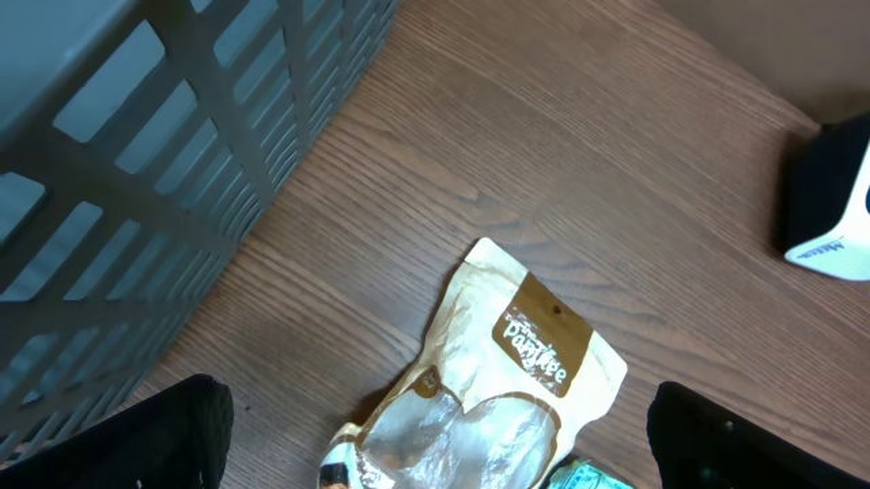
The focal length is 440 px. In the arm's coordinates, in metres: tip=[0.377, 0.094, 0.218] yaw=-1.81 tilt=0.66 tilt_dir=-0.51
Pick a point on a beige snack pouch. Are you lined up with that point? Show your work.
Beige snack pouch: at (514, 375)
Spot straight below the gripper: (370, 346)
Offset right in the picture: about 0.094 m
Offset up in the picture: about -0.017 m
Picture right, in the arm's axes = (cos(yaw), sin(yaw)) = (cos(-1.81), sin(-1.81)) = (-0.237, -0.972)
Picture up, in the arm's axes = (-sin(yaw), cos(yaw)) = (0.972, -0.237)
Move = offset right * picture right + offset up * picture up = 0.094 * (-0.237, -0.972) + (-0.017) * (0.972, -0.237) = (-0.039, -0.087) m
New position = tip + move = (0.377, 0.094) + (-0.039, -0.087) = (0.338, 0.007) m
Length of the move = sqrt((-0.039)^2 + (-0.087)^2) = 0.095 m
Lined up (within 0.02 m)? 0.095 >= 0.02, so no
